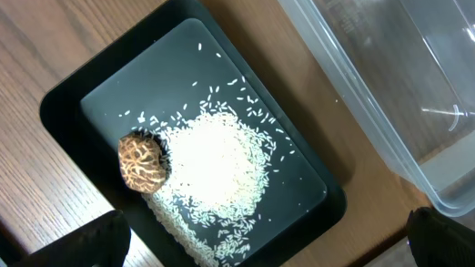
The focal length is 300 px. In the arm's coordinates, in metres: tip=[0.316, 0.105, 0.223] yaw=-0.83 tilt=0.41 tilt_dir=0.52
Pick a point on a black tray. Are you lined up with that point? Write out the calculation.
Black tray: pixel (136, 79)
Spot straight below the gripper: (248, 139)
Offset right in the picture ≈ -0.119 m
Offset up in the picture ≈ 0.063 m
Picture right, in the arm's axes = (cos(yaw), sin(yaw)) = (cos(-0.83), sin(-0.83)) = (0.675, -0.738)
Picture up, in the arm's axes = (-sin(yaw), cos(yaw)) = (0.738, 0.675)
Move = offset right · picture right + offset up · picture up = -0.119 · (0.675, -0.738) + 0.063 · (0.738, 0.675) = (-0.034, 0.130) m
Target = tip + move = (0.316, 0.105) + (-0.034, 0.130) = (0.282, 0.235) m
Length of the move = √((-0.034)² + 0.130²) = 0.134 m
Lined up (within 0.02 m)? 0.134 ≥ 0.02, so no
